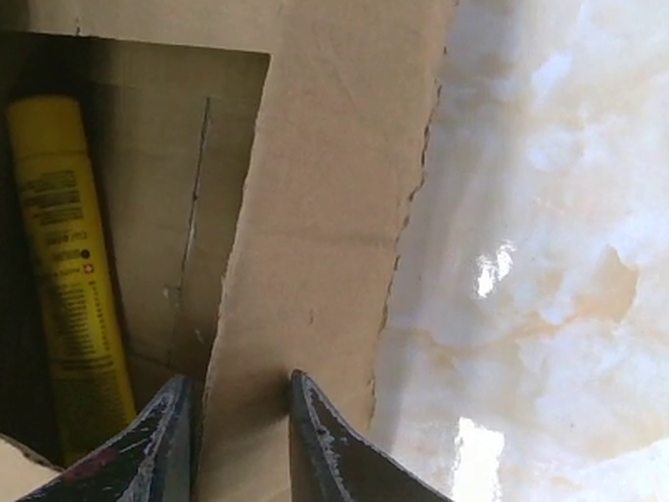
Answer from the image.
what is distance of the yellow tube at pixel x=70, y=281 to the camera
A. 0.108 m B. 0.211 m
B
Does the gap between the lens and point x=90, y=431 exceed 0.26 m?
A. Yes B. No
B
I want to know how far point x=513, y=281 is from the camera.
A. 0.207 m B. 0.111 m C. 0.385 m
A
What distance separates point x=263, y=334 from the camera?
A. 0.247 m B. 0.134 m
B
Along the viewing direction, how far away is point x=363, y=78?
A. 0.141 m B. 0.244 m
A
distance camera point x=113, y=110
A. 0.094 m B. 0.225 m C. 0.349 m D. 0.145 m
B
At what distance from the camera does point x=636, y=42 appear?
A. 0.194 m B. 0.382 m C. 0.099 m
A
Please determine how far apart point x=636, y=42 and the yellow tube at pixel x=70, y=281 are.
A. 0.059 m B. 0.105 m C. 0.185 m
C
